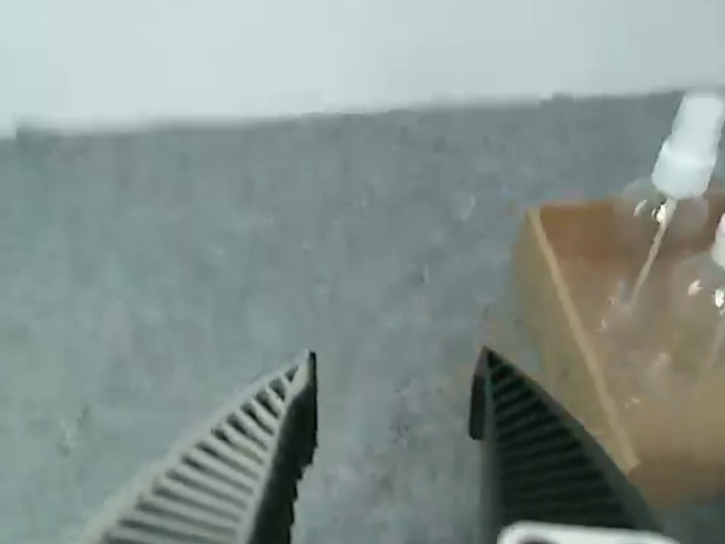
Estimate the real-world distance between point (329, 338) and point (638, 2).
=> approx. 15.4 inches
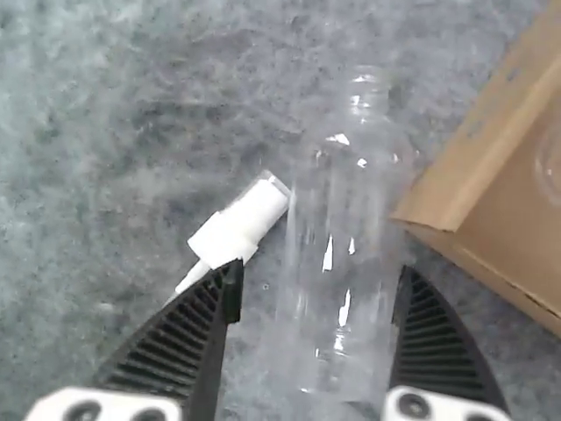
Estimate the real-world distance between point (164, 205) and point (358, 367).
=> approx. 4.2 inches
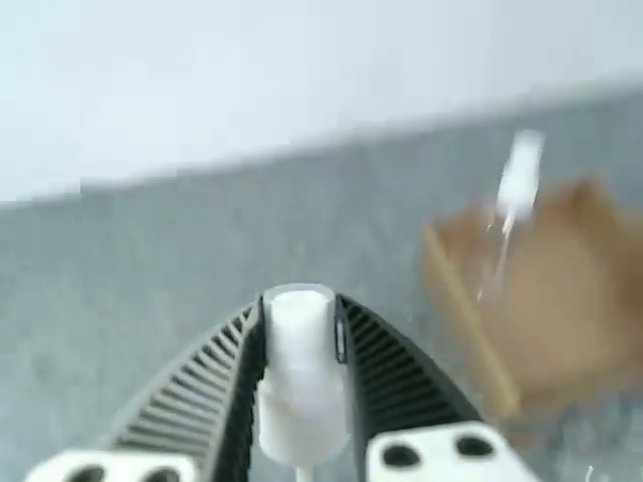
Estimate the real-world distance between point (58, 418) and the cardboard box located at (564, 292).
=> approx. 16.7 inches
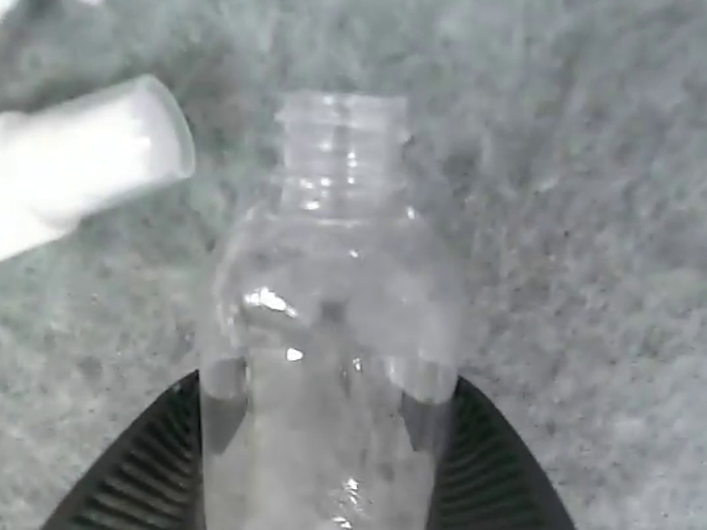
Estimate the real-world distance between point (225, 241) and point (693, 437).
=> approx. 4.5 inches
